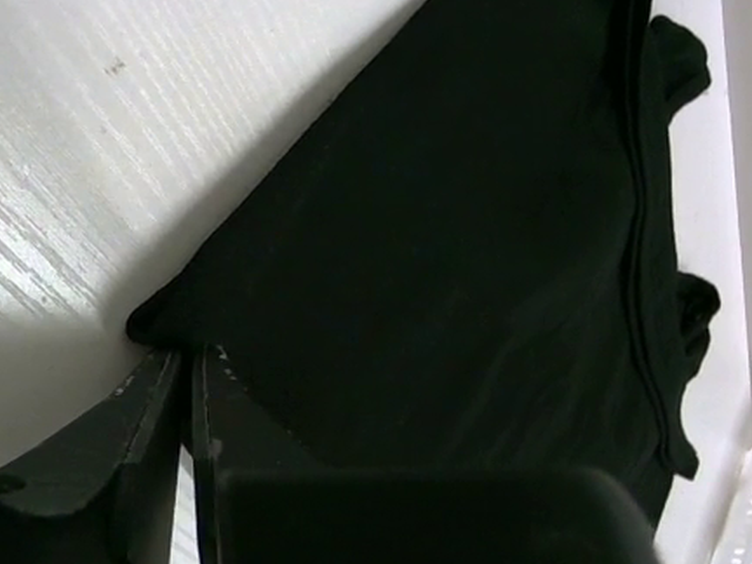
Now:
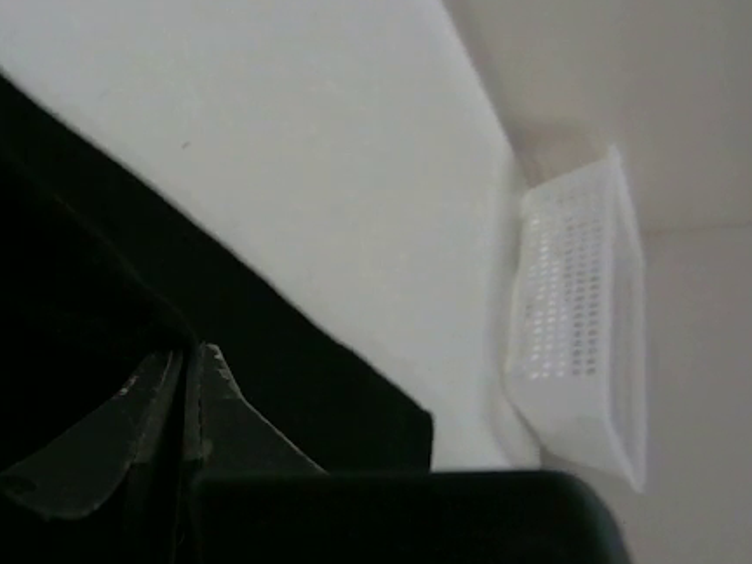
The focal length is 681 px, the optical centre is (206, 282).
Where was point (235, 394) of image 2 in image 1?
on the gripper
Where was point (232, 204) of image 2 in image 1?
hidden
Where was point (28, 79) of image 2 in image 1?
hidden
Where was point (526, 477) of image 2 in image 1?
on the gripper
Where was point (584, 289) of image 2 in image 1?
out of view
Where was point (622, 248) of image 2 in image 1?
out of view
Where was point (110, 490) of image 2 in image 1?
on the gripper
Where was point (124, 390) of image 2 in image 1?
on the gripper
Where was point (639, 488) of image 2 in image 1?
out of view
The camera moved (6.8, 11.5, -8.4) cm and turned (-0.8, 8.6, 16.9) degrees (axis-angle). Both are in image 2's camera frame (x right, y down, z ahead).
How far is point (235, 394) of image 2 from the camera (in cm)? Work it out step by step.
Same point in image 1: it moves with the camera, so can't triangulate
Estimated depth ≈ 10.9 cm
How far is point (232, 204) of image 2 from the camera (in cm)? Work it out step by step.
Same point in image 1: hidden, so can't triangulate
Estimated depth ≈ 36.3 cm
